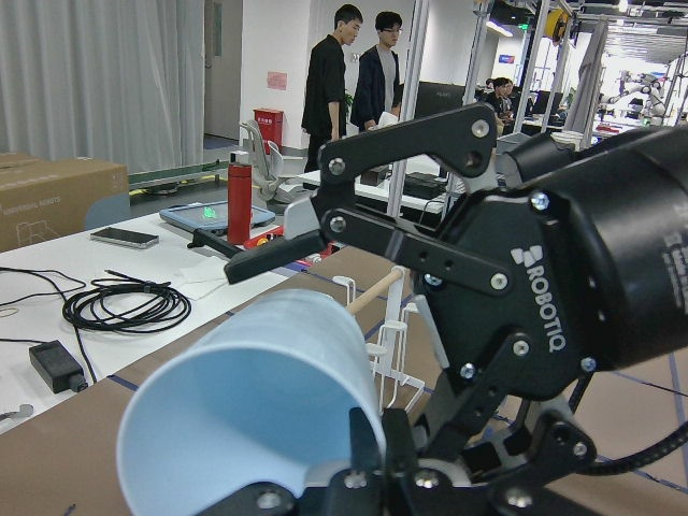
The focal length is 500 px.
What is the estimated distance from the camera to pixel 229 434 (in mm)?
188

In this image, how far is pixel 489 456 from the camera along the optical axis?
0.653ft

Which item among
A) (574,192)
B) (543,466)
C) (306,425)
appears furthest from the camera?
(306,425)

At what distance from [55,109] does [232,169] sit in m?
2.769

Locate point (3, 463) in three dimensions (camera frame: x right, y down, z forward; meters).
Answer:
(-0.362, 0.215, 0.523)

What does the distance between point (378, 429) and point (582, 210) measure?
9.1 cm

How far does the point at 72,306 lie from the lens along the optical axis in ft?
3.168

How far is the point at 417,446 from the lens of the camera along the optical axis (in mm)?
192

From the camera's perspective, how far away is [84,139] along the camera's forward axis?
362.7cm

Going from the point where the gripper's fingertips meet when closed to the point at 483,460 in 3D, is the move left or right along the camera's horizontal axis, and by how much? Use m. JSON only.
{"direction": "right", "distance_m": 0.042}

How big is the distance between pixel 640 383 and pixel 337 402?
783 millimetres

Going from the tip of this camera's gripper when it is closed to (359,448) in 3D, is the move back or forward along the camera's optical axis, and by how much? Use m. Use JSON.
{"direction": "back", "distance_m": 0.030}

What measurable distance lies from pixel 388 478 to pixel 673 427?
0.765 metres

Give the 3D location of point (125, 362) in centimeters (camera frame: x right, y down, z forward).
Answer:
(-37.1, 17.2, 83.6)

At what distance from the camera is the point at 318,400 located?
0.213m

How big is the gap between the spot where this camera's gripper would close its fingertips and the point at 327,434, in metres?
0.044

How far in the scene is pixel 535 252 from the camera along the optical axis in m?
0.167

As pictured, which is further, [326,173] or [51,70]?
[51,70]

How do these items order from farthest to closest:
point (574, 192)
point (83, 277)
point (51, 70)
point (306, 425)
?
point (51, 70) → point (83, 277) → point (306, 425) → point (574, 192)

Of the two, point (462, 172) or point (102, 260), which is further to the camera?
point (102, 260)

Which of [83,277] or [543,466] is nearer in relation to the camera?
[543,466]

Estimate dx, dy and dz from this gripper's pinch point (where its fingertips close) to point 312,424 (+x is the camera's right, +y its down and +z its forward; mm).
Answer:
(-27, 10, 44)

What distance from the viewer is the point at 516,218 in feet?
0.541

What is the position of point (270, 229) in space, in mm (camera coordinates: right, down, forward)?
(-230, -92, 1501)

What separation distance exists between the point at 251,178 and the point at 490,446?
1.238m

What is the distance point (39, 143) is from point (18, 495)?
349.4cm

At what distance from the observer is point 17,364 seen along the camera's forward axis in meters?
0.795
